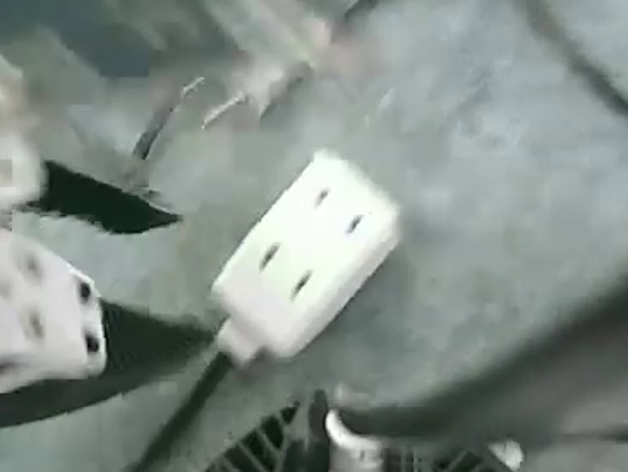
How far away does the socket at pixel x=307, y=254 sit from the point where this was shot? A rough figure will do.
0.22 meters
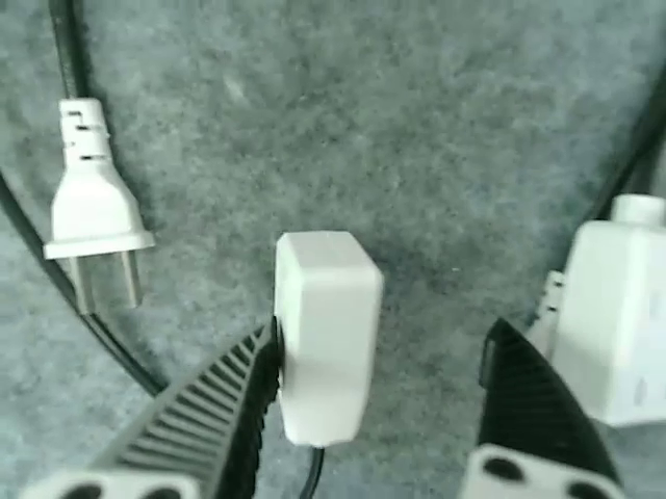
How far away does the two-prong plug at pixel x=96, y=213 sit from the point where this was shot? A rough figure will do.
0.11 meters
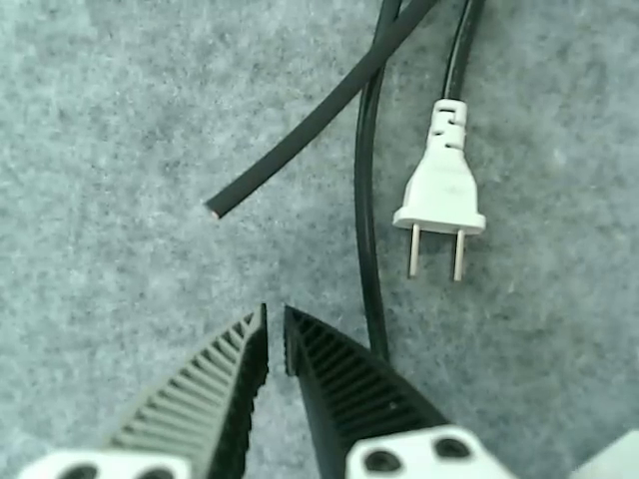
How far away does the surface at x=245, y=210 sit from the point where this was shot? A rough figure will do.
0.15 meters
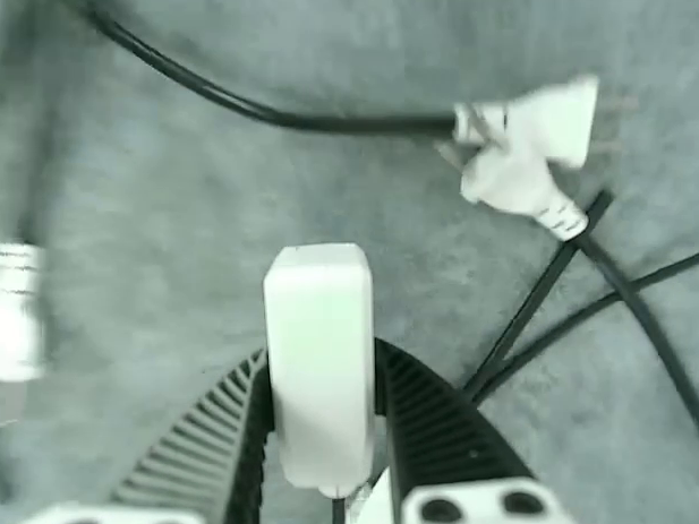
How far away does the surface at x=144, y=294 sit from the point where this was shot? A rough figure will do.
0.16 meters
